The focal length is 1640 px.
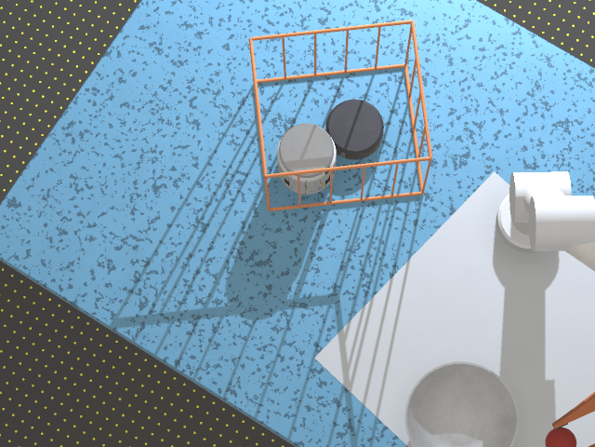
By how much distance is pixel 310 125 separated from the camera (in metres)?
2.34

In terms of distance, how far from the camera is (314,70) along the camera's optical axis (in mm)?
2433

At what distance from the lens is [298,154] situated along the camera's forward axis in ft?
7.65

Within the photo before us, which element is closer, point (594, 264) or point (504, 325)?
point (594, 264)

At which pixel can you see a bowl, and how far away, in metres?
(461,409), 2.332 metres

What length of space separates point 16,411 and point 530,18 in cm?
122.1

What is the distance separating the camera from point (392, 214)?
2407mm

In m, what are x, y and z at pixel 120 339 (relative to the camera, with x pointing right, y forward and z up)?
(-0.325, 3.011, -0.213)

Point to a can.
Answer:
(355, 128)

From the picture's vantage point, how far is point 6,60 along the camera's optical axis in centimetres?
314.5

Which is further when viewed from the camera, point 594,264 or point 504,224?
point 504,224

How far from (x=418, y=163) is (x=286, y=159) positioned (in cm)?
21.4

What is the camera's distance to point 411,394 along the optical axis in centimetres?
229.7

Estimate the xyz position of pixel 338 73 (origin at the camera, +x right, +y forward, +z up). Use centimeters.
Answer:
(6.2, 245.6, 22.5)

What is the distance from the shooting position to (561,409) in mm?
2334

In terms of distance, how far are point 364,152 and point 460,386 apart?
1.202 feet

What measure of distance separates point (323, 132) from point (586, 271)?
43.4 centimetres

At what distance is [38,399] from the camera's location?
2985mm
